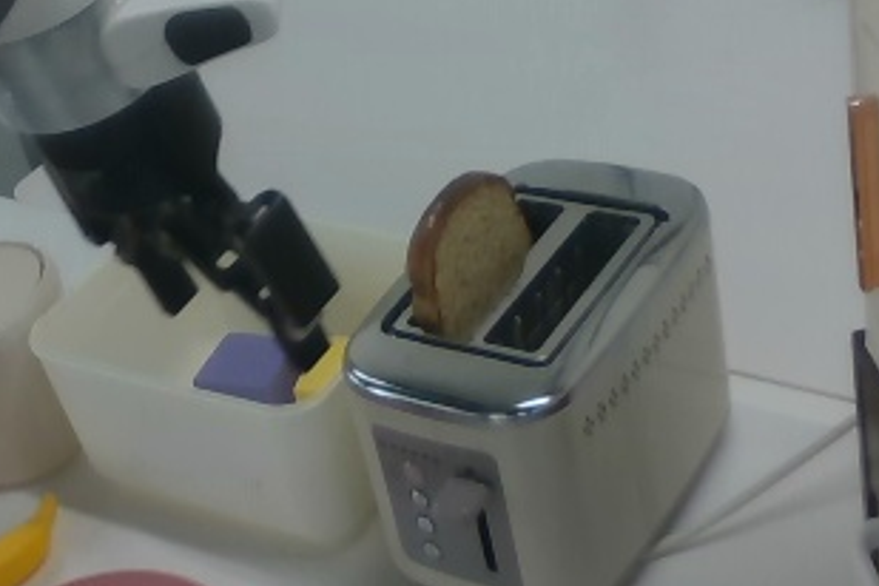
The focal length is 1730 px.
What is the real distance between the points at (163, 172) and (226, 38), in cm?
6.9
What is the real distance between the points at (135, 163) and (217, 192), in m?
0.044
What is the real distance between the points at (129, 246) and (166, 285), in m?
0.054
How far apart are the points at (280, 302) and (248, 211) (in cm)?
4.3
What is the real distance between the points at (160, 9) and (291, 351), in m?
0.185
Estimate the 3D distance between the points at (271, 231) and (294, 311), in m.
0.038
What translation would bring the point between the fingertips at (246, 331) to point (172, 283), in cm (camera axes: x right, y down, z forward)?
-3.6, -2.3, 1.8
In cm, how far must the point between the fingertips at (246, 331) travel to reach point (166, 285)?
4.7
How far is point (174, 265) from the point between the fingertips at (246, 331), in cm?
5.0
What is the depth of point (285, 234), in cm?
71.7
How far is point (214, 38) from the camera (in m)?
0.666
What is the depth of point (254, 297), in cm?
74.6
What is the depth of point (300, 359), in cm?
77.5
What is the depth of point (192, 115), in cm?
70.8
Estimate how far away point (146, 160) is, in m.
0.700
